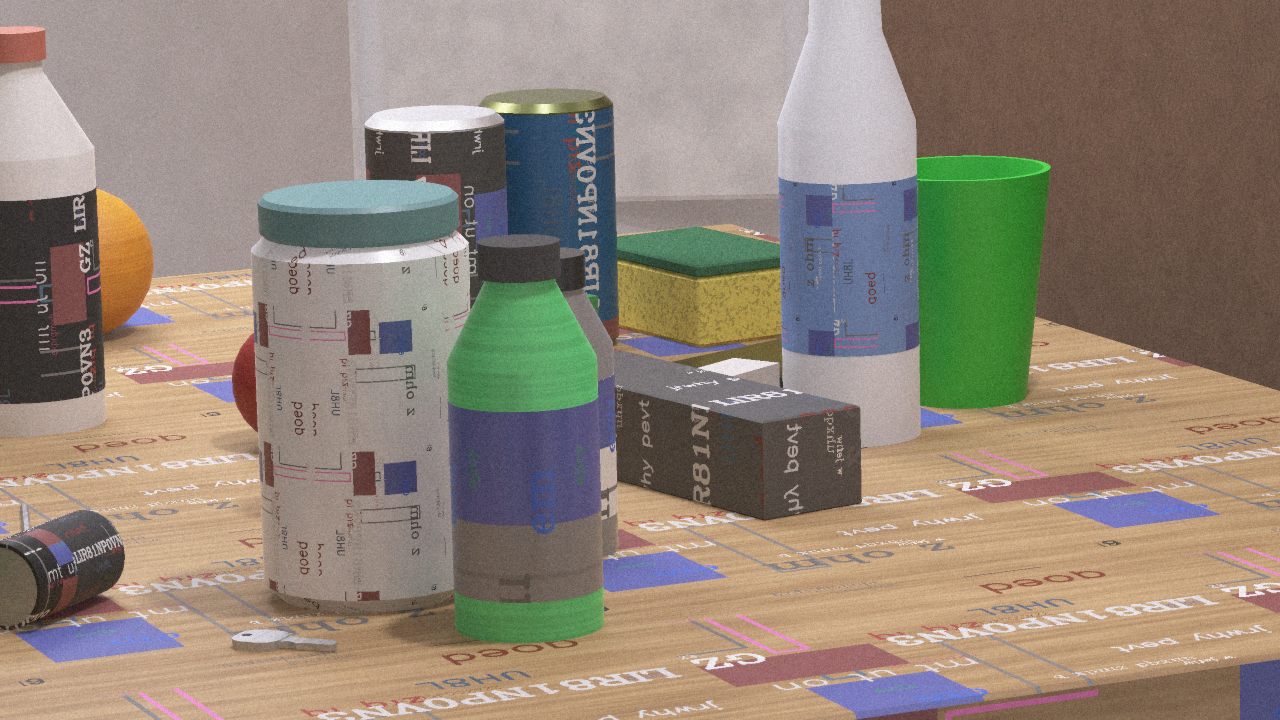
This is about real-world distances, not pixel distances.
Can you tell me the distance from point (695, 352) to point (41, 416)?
0.338 meters

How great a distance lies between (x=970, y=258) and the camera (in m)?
2.110

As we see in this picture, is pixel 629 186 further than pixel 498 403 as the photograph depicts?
Yes

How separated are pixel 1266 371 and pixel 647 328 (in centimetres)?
30.5

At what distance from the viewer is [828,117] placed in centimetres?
202.9

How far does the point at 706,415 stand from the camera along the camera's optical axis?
6.349ft

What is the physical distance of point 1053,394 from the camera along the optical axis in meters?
2.159

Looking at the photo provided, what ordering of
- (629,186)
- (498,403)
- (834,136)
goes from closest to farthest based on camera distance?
(498,403), (834,136), (629,186)

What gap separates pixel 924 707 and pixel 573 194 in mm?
691

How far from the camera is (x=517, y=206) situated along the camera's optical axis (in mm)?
2272

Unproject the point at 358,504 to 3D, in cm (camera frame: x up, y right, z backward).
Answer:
(-5.4, -10.4, -175.9)

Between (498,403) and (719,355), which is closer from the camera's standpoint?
(498,403)

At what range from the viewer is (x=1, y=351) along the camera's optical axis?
2115mm

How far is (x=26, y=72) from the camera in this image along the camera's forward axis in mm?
2116

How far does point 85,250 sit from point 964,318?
0.394 metres

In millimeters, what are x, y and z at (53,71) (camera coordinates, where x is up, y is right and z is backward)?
(319, -649, -5252)

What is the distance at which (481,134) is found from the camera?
7.278ft
